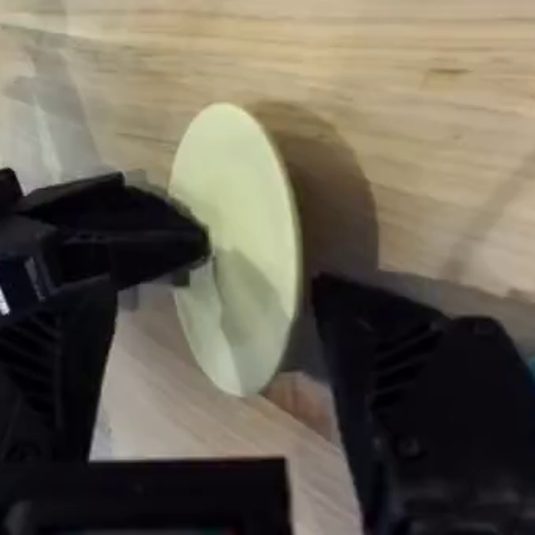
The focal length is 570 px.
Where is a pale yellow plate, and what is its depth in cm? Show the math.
Position in the image: (239, 298)
Edge pixels: (228, 103), (245, 394)
Span in the image = √((245 - 228)² + (394 - 103)²) = 291 px
Actual span ≈ 11.0 cm
Depth = focal length · actual span / span in the image = 570 · 11.0 / 291 = 21.5 cm
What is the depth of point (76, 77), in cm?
32.8
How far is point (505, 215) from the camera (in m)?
0.173
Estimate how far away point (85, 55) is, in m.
0.319
